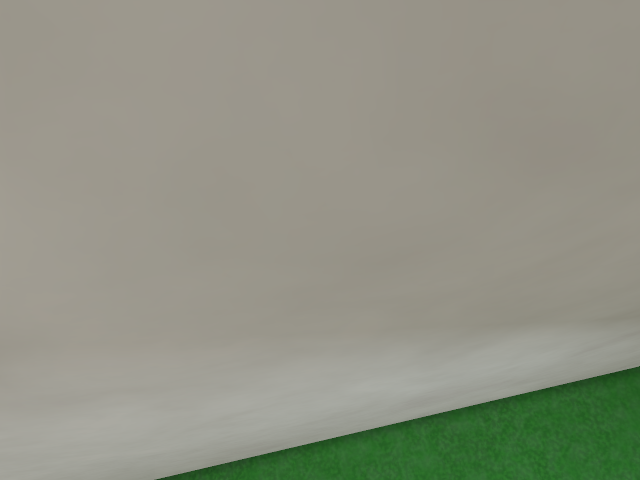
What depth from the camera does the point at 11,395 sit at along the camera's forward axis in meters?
0.587

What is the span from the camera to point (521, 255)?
515 mm

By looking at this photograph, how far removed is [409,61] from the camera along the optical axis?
24.0 centimetres

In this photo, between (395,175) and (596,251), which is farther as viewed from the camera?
(596,251)

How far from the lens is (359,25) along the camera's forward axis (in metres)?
0.216

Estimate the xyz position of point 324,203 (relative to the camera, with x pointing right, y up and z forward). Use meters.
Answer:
(0.003, 0.023, 0.342)

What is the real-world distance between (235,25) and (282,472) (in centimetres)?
187.7

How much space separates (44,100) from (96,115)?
0.021 metres

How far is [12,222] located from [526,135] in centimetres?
29.6

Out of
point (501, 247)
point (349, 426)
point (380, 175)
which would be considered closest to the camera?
point (380, 175)

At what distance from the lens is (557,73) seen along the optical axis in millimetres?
270

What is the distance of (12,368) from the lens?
0.507m

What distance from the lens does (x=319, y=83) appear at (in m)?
0.241

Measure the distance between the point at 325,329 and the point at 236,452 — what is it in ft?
3.939

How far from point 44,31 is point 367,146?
16.4 centimetres

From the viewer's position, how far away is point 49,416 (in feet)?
2.338

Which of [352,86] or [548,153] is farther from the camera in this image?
[548,153]

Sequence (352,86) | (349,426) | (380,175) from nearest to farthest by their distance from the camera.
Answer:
1. (352,86)
2. (380,175)
3. (349,426)

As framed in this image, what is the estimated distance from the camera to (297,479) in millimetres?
1837

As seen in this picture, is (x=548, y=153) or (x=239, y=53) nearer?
(x=239, y=53)

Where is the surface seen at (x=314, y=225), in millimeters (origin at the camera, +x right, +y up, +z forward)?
(-4, 10, 367)

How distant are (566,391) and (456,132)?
1790mm

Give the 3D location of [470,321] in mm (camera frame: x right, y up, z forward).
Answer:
(202, -110, 717)
